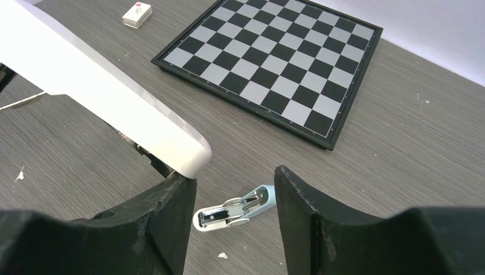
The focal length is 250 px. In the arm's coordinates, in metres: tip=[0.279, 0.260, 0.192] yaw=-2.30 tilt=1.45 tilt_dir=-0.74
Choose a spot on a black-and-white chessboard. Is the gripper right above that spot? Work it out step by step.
Black-and-white chessboard: pixel (274, 57)
Going straight down, the gripper lands at: (228, 235)
Gap right in the image ≈ 0.073 m
Gap up in the image ≈ 0.282 m
Image right, in the arm's axes = (cos(yaw), sin(yaw)) = (cos(-2.30), sin(-2.30)) = (-0.666, -0.746)
Image up, in the arm's axes = (-sin(yaw), cos(yaw)) = (0.746, -0.666)
Move = gap right × image right + gap up × image up = 0.073 × (-0.666, -0.746) + 0.282 × (0.746, -0.666) = (0.162, -0.242) m
New position = tip + move = (0.279, 0.260) + (0.162, -0.242) = (0.441, 0.018) m
Length of the move = √(0.162² + (-0.242)²) = 0.291 m
Lined up (within 0.02 m)? 0.291 ≥ 0.02, so no
